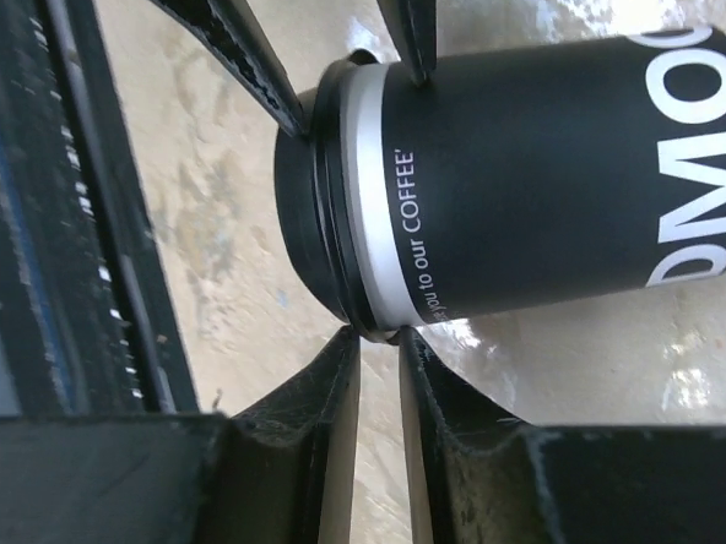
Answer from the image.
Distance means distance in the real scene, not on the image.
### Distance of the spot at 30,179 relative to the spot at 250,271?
approx. 162 mm

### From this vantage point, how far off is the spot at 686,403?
approx. 167 mm

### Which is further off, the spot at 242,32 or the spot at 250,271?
the spot at 250,271

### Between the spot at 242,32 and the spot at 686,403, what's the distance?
approx. 183 mm

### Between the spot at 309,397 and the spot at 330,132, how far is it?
approx. 65 mm

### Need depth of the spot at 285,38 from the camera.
approx. 213 mm

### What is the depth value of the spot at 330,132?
approx. 119 mm

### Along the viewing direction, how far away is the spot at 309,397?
approx. 89 mm

